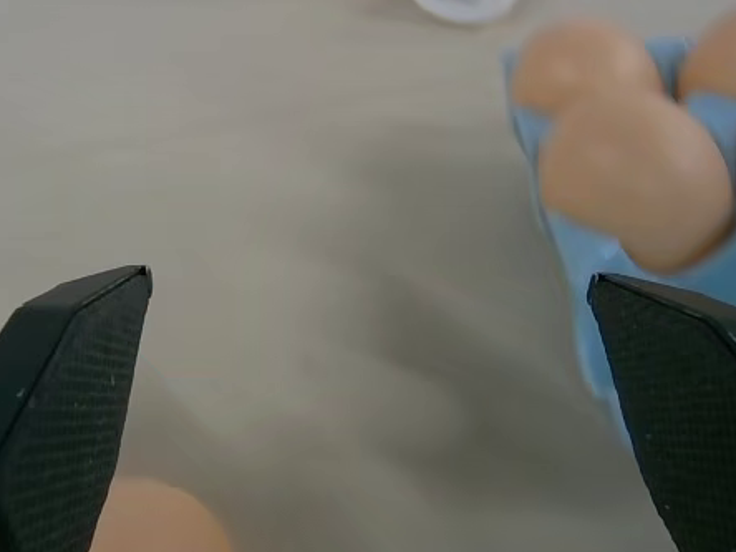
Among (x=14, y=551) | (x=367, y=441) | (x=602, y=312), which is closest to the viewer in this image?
(x=14, y=551)

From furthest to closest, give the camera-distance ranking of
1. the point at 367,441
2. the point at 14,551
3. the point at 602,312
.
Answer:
the point at 367,441
the point at 602,312
the point at 14,551

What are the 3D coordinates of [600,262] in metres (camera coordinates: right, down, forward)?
(0.050, -0.003, 0.145)

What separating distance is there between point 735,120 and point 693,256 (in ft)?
0.121

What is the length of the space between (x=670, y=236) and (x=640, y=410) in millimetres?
76

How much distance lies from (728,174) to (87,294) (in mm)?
145

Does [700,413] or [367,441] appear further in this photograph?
[367,441]

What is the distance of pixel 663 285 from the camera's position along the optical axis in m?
0.095

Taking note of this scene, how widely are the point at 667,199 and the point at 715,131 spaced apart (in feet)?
0.077

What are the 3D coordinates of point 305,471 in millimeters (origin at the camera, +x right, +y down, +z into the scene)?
(-13, 42, 140)

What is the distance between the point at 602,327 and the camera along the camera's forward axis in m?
0.102

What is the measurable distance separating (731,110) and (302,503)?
5.46 inches

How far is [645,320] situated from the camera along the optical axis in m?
0.089

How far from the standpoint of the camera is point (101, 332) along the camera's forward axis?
0.081 meters

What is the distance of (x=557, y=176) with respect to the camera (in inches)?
6.33

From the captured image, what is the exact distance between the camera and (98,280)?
8.9 cm

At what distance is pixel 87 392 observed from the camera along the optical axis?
0.245 ft

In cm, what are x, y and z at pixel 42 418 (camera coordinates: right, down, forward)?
(-3.2, 1.4, 6.3)

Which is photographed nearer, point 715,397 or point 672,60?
point 715,397

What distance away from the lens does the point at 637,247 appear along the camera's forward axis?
154 millimetres

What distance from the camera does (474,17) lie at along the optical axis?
1.023 ft

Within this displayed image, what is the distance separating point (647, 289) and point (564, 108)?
0.307 feet

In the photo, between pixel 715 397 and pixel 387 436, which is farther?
pixel 387 436
